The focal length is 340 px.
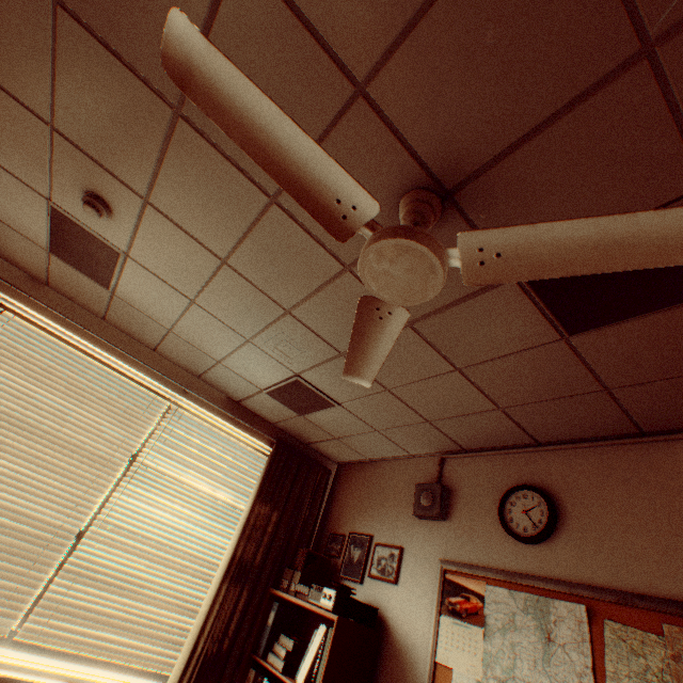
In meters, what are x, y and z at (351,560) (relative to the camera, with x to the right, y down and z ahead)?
(0.10, 2.26, 3.52)

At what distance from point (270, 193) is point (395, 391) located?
179 cm

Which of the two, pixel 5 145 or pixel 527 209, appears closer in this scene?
pixel 527 209

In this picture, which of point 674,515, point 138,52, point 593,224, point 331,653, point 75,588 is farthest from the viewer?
point 75,588

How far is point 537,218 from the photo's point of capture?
1.44 metres

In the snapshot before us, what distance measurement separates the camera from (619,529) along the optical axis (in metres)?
2.12

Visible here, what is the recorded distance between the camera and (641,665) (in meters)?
1.73

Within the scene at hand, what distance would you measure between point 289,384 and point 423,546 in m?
1.89

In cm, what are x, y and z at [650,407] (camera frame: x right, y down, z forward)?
(189, 40, 209)

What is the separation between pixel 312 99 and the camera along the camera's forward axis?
136cm

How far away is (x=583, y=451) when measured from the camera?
254 centimetres

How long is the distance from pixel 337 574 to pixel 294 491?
966 millimetres

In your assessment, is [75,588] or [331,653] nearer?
[331,653]

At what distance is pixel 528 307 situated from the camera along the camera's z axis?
180 centimetres

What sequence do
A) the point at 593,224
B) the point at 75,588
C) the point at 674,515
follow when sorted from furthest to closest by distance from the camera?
the point at 75,588, the point at 674,515, the point at 593,224

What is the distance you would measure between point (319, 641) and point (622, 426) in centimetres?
276

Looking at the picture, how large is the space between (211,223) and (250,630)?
3652 mm

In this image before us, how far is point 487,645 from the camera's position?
7.43 feet

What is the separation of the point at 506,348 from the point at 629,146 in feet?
3.78

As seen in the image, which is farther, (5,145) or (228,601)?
(228,601)

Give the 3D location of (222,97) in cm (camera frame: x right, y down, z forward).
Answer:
(-37, -75, 105)

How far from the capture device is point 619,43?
1000 millimetres

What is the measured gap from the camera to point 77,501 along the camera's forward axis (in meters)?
3.05
